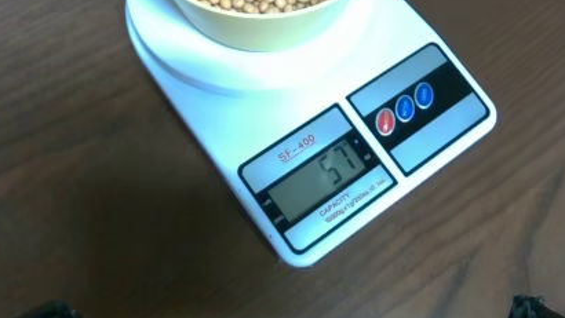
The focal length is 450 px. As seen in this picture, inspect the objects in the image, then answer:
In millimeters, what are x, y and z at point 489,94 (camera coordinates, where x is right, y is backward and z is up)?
(130, -277, 40)

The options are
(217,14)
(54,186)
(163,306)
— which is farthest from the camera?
(54,186)

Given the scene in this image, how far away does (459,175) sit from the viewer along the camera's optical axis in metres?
0.256

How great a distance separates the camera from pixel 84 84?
0.901ft

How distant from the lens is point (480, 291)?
0.232m

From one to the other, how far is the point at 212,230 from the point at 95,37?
147mm

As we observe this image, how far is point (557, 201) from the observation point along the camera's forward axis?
0.251 m

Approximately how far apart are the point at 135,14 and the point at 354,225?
0.546ft

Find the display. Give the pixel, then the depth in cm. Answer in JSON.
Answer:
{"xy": [314, 179], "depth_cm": 23.5}

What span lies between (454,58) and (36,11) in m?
0.264

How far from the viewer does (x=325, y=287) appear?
232mm

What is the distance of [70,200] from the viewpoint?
248mm

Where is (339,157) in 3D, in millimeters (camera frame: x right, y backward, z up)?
(31, -240, 1)

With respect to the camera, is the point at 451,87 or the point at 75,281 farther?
the point at 451,87

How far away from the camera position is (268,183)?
0.233 metres

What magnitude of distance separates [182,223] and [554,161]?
0.721 feet

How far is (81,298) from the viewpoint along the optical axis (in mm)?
229
